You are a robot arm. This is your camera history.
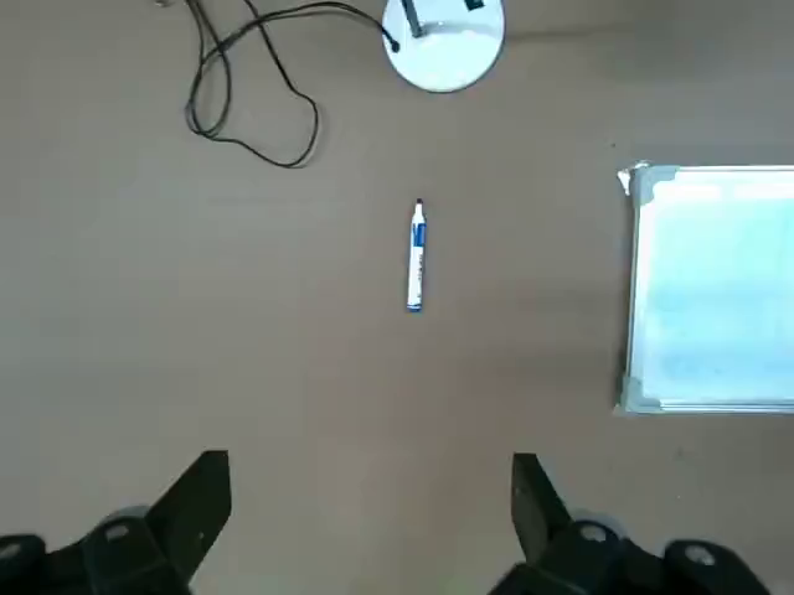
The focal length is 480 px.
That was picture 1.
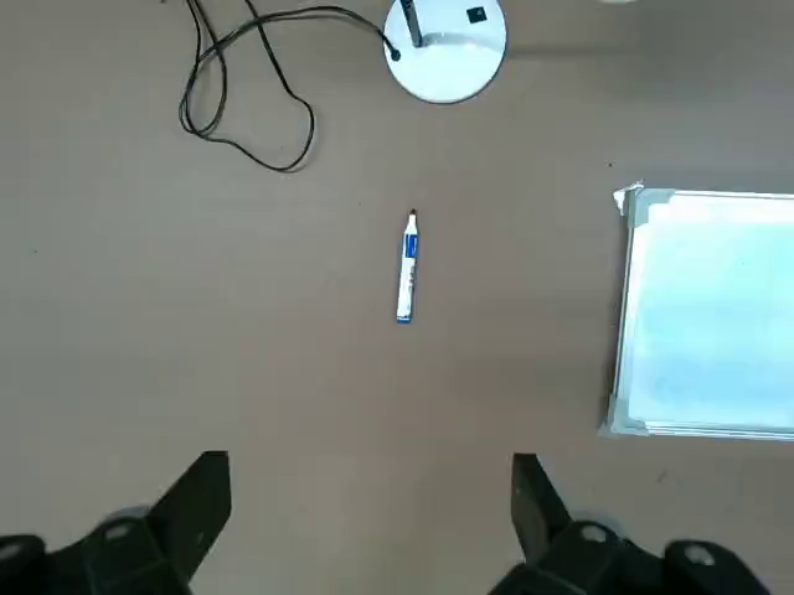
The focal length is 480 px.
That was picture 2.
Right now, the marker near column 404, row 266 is 0.436m from the gripper tips.
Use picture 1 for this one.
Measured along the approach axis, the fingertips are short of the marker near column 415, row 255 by 0.443m.
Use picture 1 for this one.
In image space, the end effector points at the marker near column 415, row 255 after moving up.
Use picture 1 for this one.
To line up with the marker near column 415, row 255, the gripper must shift right.
